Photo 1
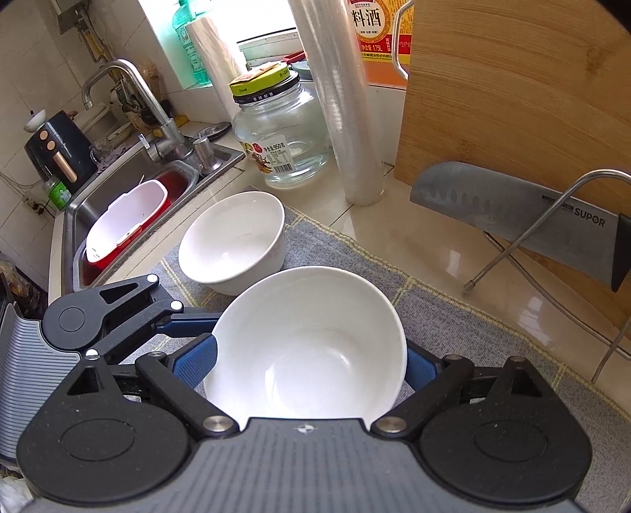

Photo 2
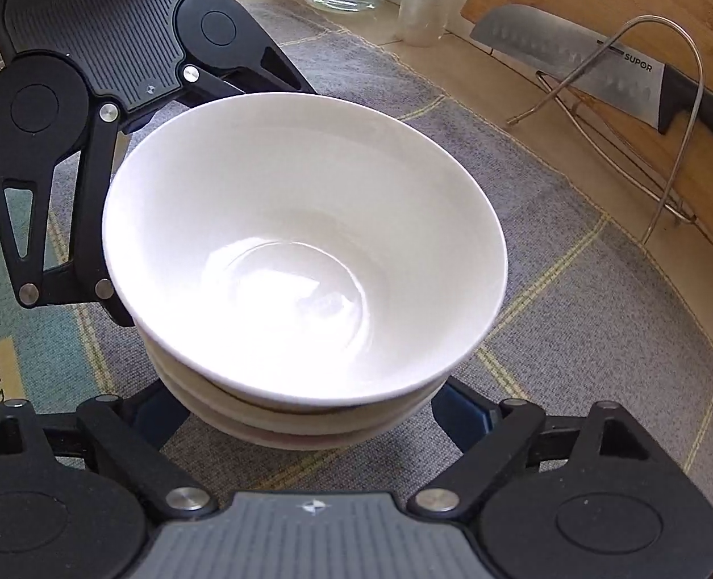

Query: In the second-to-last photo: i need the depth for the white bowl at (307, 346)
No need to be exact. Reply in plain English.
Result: The depth is 0.16 m.
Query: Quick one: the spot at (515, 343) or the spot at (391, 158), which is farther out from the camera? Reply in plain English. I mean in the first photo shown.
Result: The spot at (391, 158) is the farther one.
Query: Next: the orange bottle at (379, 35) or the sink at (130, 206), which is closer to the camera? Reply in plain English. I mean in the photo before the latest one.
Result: The orange bottle sits closer.
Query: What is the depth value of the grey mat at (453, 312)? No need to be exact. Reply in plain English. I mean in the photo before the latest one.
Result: 0.21 m.
